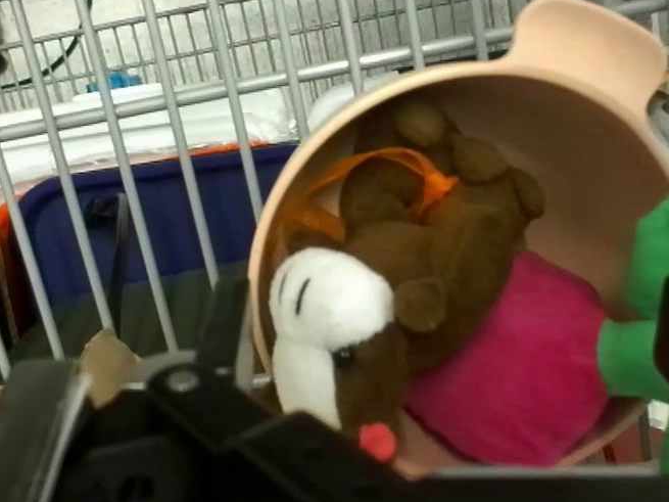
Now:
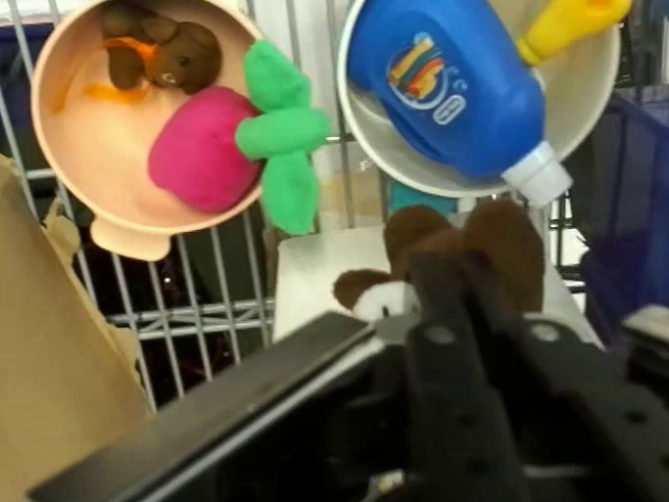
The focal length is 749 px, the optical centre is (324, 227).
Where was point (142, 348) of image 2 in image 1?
out of view
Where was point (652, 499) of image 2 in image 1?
on the gripper
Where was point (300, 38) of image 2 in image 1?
hidden
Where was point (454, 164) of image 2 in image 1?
out of view
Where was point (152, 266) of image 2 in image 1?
out of view
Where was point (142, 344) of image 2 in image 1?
out of view
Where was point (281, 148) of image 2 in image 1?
out of view
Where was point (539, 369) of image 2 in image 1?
on the gripper
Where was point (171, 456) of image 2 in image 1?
on the gripper
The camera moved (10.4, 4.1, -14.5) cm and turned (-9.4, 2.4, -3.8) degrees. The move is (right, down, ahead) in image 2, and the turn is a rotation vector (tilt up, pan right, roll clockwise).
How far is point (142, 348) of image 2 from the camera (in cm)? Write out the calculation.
In image 1: out of view, so can't triangulate
Depth by eye: about 47.1 cm
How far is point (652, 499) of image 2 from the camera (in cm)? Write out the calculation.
In image 1: it moves with the camera, so can't triangulate
Depth by eye: about 8.3 cm
